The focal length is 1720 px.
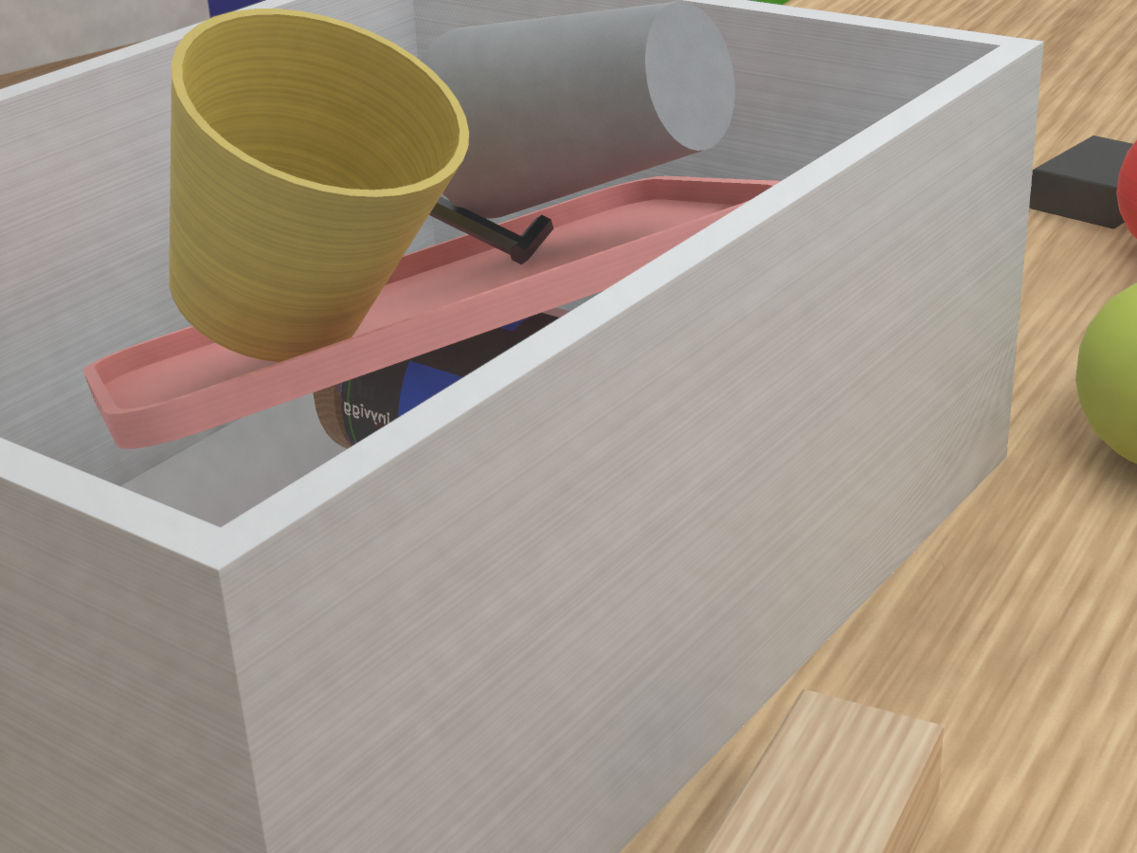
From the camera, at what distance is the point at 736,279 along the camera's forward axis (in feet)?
1.545

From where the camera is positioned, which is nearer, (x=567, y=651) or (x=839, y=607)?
(x=567, y=651)

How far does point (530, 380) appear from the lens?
40.2cm

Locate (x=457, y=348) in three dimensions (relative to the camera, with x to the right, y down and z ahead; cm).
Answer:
(-4.1, -2.9, 62.8)

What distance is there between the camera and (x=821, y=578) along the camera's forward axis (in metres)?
0.570

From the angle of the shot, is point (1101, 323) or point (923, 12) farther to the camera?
point (923, 12)

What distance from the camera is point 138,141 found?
25.96 inches

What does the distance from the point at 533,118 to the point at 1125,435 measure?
10.22 inches

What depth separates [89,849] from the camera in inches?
16.49

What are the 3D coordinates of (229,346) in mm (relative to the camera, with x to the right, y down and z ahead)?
(-105, -25, 531)

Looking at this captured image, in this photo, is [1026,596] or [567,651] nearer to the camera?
[567,651]

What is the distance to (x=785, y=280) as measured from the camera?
495 millimetres

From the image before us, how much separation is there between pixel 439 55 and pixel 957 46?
18.6cm

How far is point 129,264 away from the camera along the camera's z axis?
0.671m

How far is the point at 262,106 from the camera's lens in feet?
1.788

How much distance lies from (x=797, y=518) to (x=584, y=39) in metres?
0.171
